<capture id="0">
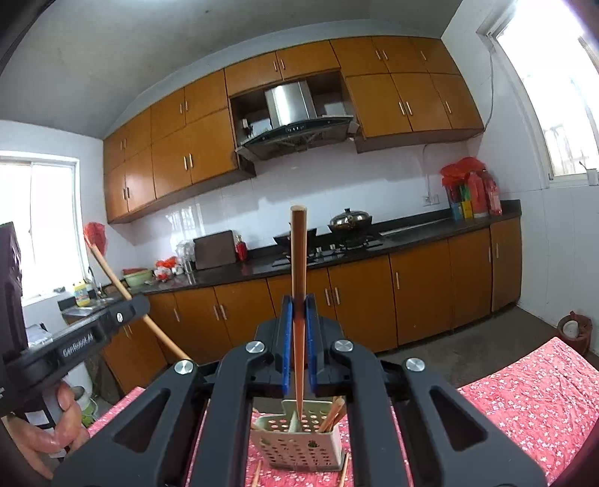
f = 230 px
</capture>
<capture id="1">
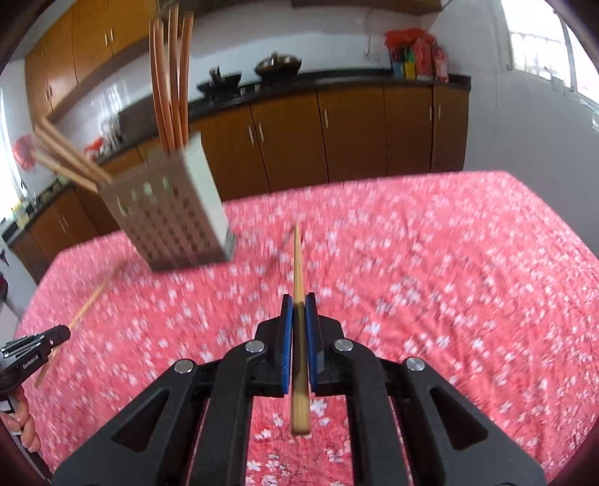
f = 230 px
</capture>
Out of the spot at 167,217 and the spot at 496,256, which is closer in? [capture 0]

spot at 496,256

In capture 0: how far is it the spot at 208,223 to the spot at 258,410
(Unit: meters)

1.60

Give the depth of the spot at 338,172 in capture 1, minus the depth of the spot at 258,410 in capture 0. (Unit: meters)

0.33

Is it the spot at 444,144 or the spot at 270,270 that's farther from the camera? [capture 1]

spot at 444,144

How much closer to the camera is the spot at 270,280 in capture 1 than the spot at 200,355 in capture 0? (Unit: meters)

1.31

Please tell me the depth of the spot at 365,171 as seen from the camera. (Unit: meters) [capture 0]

1.79

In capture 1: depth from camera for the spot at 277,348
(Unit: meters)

0.08

